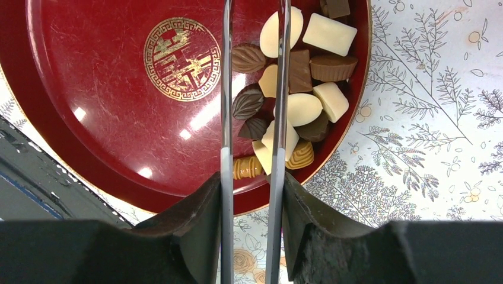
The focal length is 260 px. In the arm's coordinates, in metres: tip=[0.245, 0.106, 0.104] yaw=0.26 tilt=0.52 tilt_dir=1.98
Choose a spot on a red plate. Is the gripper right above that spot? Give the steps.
Red plate: pixel (114, 83)
Going straight down, the gripper lands at: (260, 136)
Error right in the picture ≈ -0.137 m
Error up in the picture ≈ 0.041 m
Picture right, in the arm's axes = (cos(yaw), sin(yaw)) = (cos(0.26), sin(0.26)) = (0.966, 0.257)
Picture up, in the arm's axes = (-sin(yaw), cos(yaw)) = (-0.257, 0.966)
Move = error right * picture right + error up * picture up = -0.137 * (0.966, 0.257) + 0.041 * (-0.257, 0.966) = (-0.143, 0.004) m
Target = tip + move = (0.245, 0.106) + (-0.143, 0.004) = (0.102, 0.110) m
Distance to move = sqrt((-0.143)^2 + 0.004^2) = 0.143 m
Lined up (within 0.02 m)? 0.143 >= 0.02, so no
